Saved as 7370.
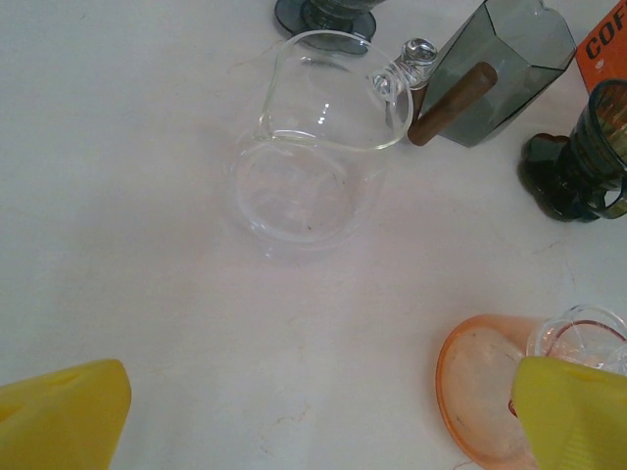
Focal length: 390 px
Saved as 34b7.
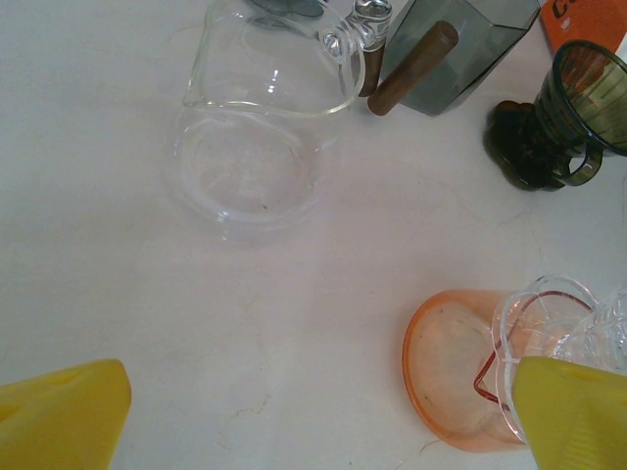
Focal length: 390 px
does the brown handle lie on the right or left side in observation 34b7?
right

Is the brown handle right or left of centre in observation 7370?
right

